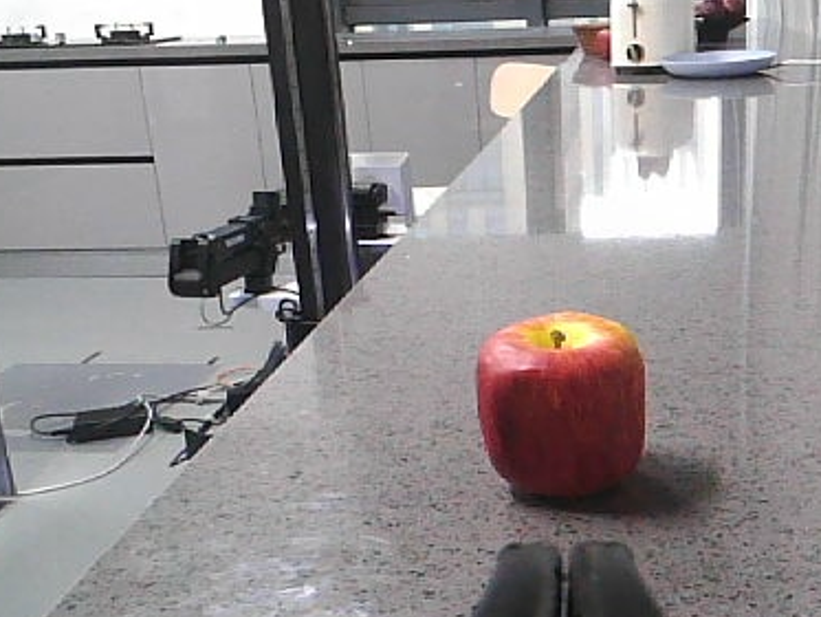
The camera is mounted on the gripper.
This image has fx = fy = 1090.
Judging by the image, how wide do you think the apple is, in feet? Digits only. 0.2
Report the point-to-point distance between the toaster and the apple. Use feet. Digits only. 6.2
Which of the two, the apple or the toaster, is further from the camera? toaster
